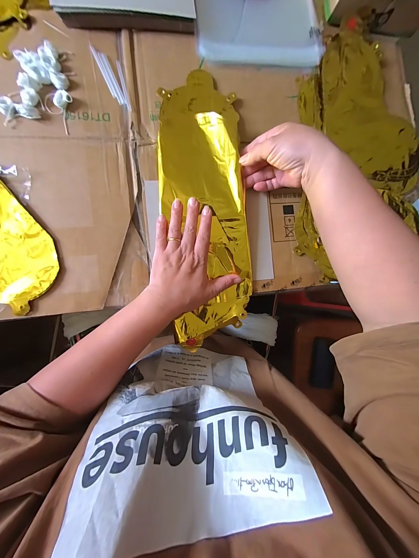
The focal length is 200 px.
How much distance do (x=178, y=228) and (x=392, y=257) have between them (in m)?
0.25

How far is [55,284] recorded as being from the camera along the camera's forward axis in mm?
286

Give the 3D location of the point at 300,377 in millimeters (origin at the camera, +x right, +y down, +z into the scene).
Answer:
(309, 335, 698)

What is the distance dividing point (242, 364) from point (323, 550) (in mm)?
239

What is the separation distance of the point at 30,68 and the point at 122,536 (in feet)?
1.72

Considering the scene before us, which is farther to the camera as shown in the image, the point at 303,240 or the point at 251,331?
the point at 251,331

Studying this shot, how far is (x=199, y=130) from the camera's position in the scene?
0.31 metres

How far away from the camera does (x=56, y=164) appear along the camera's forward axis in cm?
29.3

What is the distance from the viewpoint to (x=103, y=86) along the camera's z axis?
311 mm

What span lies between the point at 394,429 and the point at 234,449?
132 mm

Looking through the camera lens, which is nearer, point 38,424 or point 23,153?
point 38,424

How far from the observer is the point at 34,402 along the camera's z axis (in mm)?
206

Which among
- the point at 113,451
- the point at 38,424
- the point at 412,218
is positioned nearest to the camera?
the point at 113,451

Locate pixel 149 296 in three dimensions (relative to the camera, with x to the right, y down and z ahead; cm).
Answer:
(-7.8, 2.3, 26.8)

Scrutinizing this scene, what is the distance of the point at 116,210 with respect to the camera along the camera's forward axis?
11.98 inches

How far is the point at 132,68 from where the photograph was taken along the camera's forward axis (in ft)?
1.05

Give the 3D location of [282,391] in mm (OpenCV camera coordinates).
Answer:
(99, 152, 277)

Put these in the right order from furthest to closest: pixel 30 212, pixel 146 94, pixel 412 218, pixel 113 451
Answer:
pixel 412 218 → pixel 146 94 → pixel 30 212 → pixel 113 451

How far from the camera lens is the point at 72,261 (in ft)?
0.96

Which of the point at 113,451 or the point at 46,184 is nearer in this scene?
the point at 113,451

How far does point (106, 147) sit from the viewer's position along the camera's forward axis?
1.000ft

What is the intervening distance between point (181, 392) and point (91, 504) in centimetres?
10.4

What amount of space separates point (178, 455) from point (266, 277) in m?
0.25
